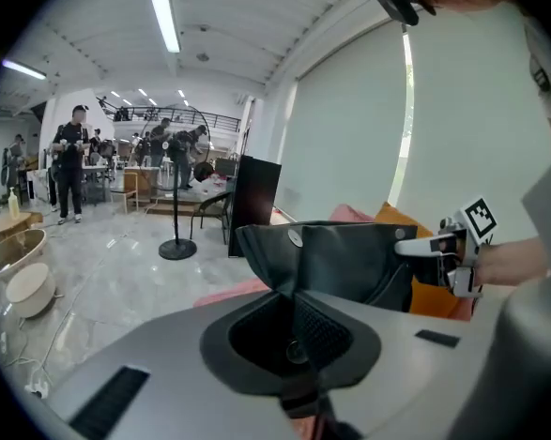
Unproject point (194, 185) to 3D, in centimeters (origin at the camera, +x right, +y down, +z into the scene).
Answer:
(-216.6, -93.2, 348.4)

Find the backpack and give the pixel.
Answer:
(344, 258)

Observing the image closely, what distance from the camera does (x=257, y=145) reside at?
2.545m

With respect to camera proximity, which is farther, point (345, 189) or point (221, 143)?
point (221, 143)

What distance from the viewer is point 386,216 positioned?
416mm

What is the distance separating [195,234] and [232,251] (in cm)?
74.2

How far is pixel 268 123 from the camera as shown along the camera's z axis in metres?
2.088

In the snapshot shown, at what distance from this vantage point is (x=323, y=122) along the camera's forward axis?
1195mm

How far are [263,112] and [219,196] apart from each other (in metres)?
2.229

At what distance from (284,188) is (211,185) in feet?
5.038

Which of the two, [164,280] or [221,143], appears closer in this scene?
[164,280]

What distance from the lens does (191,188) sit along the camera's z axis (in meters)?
3.301

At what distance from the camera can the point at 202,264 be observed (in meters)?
1.299

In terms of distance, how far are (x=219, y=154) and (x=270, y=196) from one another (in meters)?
7.069

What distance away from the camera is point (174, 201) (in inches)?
48.28

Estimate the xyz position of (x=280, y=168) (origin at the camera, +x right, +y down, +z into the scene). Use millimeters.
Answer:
(43, -504, 1331)

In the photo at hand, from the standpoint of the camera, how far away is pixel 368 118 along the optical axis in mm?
757
